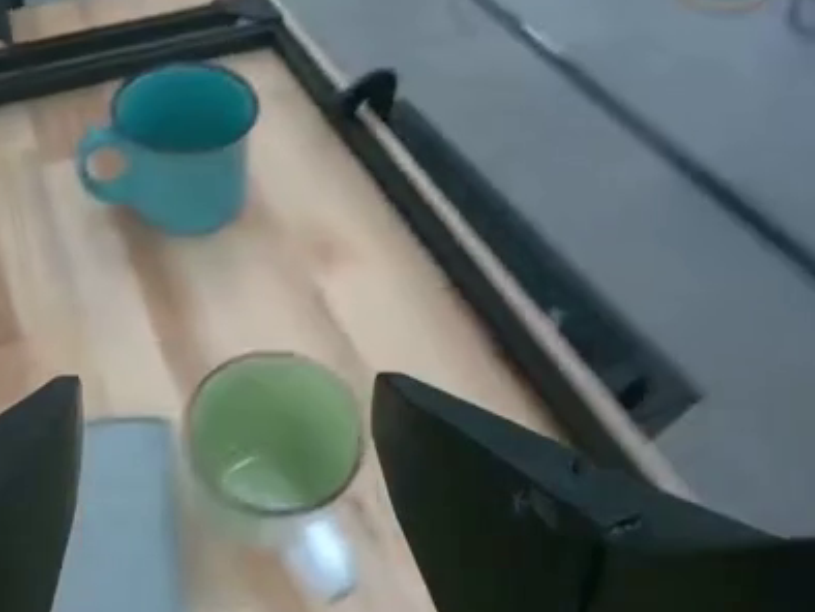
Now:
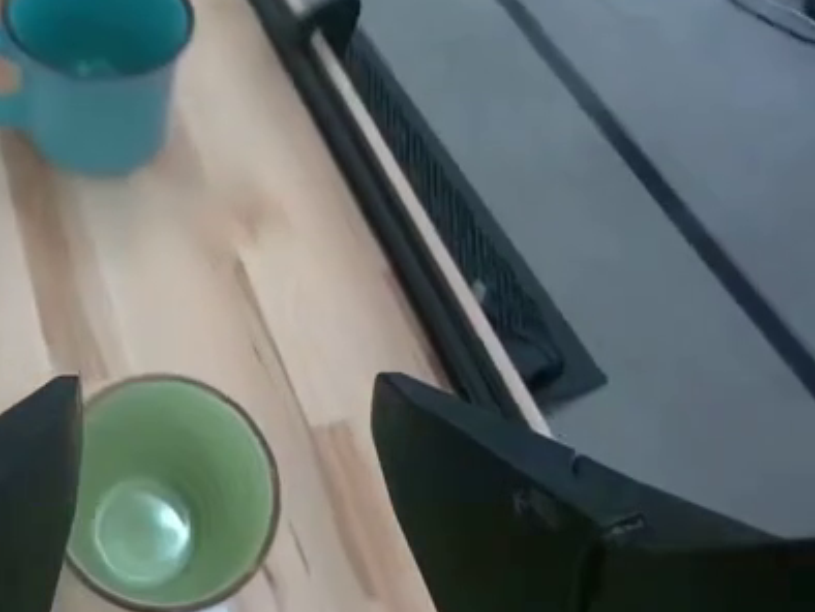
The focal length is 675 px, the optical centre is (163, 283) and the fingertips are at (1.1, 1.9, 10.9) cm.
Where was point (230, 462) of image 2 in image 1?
[324, 423]
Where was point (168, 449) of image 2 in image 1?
[274, 420]
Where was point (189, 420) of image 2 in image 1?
[286, 394]
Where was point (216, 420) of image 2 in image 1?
[308, 391]
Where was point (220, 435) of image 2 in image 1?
[313, 403]
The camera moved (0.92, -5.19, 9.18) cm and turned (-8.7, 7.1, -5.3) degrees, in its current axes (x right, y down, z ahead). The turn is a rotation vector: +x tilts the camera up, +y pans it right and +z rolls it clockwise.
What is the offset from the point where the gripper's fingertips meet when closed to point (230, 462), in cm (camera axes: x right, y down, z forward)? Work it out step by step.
Match in image 1: (324, 423)
Lens distortion: small
Without the rotation = (324, 423) rotated by (8.7, -7.1, 5.3) degrees = (227, 327)
Shift in y = 327 - 462 = -135 px
Pixels from centre = 327 - 283 = 44 px
Depth = (focal length * move down - pixels from centre * move ahead) / shift = (675 * (-5.19) - 44 * 9.18) / (-135) = (-3503.25 - 403.92) / (-135) = -3907.17 / (-135) = 28.9 cm
Right of the camera = (x - centre x) * depth / focal length = (230 - 163) * 28.9 / 675 = 2.9 cm
Down from the camera = (y - centre y) * depth / focal length = (462 - 283) * 28.9 / 675 = 7.7 cm
Offset = (right, down, depth) - fingertips = (2.9, 7.7, 28.9) - (1.1, 1.9, 10.9) = (1.8, 5.8, 18.0) cm
Is that point where the fingertips would close? no
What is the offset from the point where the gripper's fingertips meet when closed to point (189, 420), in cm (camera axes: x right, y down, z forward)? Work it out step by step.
Match in image 1: (286, 394)
Lens distortion: small
Without the rotation = (286, 394) rotated by (8.7, -7.1, 5.3) degrees = (194, 296)
Shift in y = 296 - 420 = -124 px
Pixels from centre = 296 - 283 = 13 px
Depth = (focal length * move down - pixels from centre * move ahead) / shift = (675 * (-5.19) - 13 * 9.18) / (-124) = (-3503.25 - 119.34) / (-124) = -3622.59 / (-124) = 29.2 cm
Right of the camera = (x - centre x) * depth / focal length = (189 - 163) * 29.2 / 675 = 1.1 cm
Down from the camera = (y - centre y) * depth / focal length = (420 - 283) * 29.2 / 675 = 5.9 cm
Offset = (right, down, depth) - fingertips = (1.1, 5.9, 29.2) - (1.1, 1.9, 10.9) = (0.0, 4.0, 18.3) cm
Is that point where the fingertips would close? no
